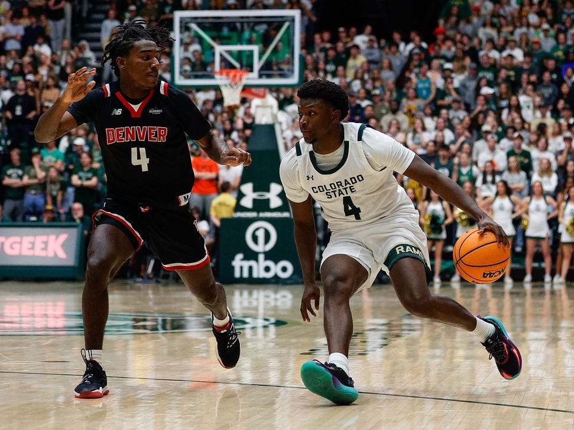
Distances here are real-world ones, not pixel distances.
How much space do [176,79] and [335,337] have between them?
36.3 feet

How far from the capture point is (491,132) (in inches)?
656

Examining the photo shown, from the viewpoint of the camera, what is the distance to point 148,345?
7.22 metres

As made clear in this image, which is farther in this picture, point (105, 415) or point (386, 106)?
point (386, 106)

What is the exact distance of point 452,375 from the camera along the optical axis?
5772mm

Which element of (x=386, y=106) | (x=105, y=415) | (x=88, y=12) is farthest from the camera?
(x=88, y=12)

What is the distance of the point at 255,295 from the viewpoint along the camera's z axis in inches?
504

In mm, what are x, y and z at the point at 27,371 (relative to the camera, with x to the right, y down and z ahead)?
(-1710, 1032, 5881)

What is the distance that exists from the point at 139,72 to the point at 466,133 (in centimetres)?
1217

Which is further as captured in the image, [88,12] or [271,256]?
[88,12]

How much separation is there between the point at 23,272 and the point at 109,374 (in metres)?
10.3

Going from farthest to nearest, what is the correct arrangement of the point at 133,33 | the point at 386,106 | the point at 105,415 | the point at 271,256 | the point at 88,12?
the point at 88,12 > the point at 386,106 > the point at 271,256 > the point at 133,33 > the point at 105,415

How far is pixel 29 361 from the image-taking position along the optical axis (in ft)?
20.9

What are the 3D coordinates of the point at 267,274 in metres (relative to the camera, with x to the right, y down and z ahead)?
(-0.34, 1.01, 15.13)

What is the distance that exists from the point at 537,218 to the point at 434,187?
11137 millimetres

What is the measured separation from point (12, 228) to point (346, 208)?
37.8 ft

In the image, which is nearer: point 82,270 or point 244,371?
point 244,371

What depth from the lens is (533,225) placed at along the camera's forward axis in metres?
15.7

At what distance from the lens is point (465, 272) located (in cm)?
544

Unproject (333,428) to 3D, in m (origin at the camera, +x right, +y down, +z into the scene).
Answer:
(0.22, 1.00, 4.19)

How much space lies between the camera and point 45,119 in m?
5.16

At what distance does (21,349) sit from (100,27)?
17.6m

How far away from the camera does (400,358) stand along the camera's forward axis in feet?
21.4
